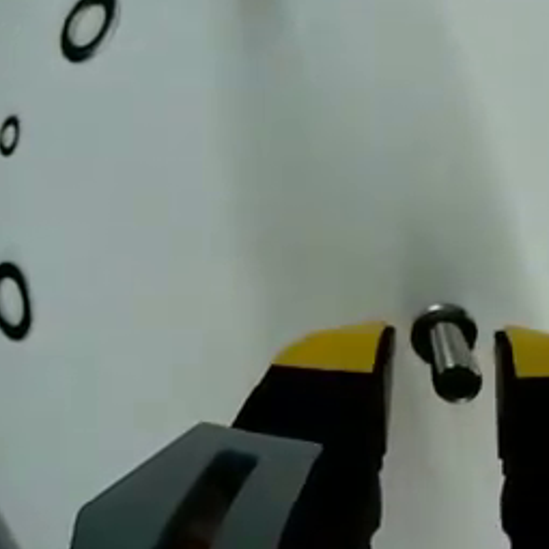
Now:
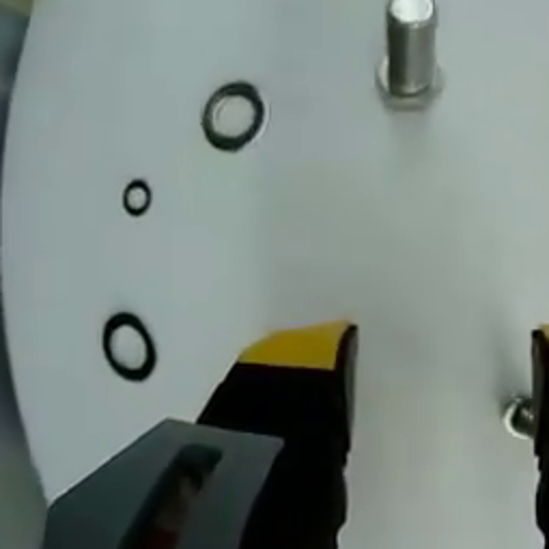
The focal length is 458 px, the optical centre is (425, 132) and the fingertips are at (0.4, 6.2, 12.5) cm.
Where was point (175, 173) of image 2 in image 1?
[40, 100]
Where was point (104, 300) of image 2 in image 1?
out of view
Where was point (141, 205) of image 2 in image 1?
[11, 143]
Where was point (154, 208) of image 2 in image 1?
[22, 142]
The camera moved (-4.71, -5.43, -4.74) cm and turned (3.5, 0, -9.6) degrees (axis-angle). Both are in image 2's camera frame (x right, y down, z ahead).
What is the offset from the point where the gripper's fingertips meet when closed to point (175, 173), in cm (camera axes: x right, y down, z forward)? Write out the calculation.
Match in image 1: (40, 100)
Lens distortion: too large to triangulate
Depth by eye: about 20.0 cm
Right of the camera: about -12.3 cm
Down from the camera: about 2.0 cm
Offset = (right, down, depth) - fingertips = (-12.3, 2.0, 20.0) - (0.4, 6.2, 12.5) = (-12.7, -4.2, 7.5) cm
Would closing now pinch that exact spot? no
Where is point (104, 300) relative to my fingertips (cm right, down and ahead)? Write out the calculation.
Match in image 1: out of view, so can't triangulate
Depth by eye: about 17.6 cm
Right of the camera: about -16.1 cm
Down from the camera: about 8.4 cm
Offset = (right, down, depth) - fingertips = (-16.1, 8.4, 17.6) - (0.4, 6.2, 12.5) = (-16.5, 2.2, 5.1) cm
Would closing now pinch that exact spot? no
